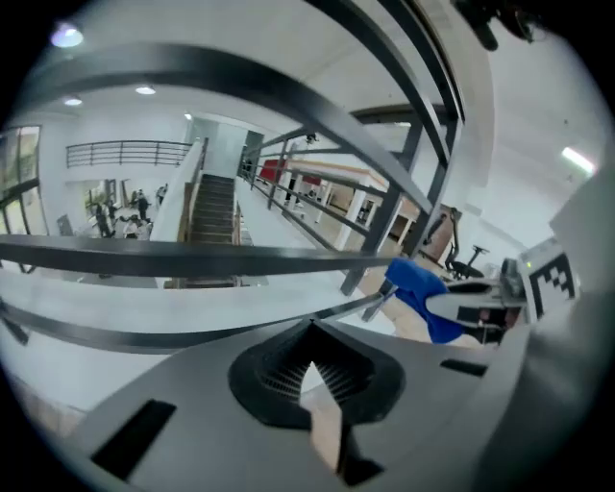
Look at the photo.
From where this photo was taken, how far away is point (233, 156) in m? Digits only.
5.59
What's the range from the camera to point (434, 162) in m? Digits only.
2.83
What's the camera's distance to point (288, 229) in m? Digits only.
1.32
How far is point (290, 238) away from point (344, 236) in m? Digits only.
0.42
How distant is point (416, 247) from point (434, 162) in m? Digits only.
4.40
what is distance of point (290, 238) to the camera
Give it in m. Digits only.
1.14
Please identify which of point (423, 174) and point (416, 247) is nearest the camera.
point (416, 247)
